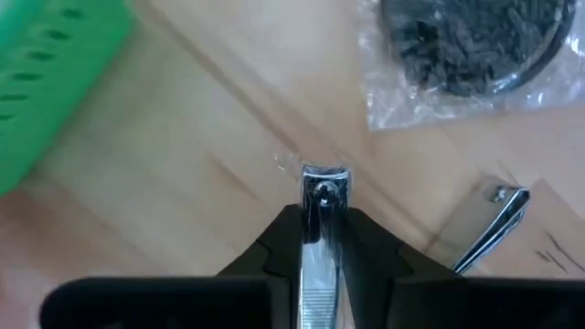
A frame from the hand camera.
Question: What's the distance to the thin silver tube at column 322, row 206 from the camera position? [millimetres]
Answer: ~107 millimetres.

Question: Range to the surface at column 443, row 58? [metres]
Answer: ~0.11 metres.

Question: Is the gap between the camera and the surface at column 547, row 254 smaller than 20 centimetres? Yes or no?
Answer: Yes.

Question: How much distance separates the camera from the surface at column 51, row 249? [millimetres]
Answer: ~125 millimetres.

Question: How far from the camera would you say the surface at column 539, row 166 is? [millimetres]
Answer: ~125 millimetres.

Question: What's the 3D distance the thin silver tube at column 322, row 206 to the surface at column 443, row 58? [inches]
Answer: ~3 inches.

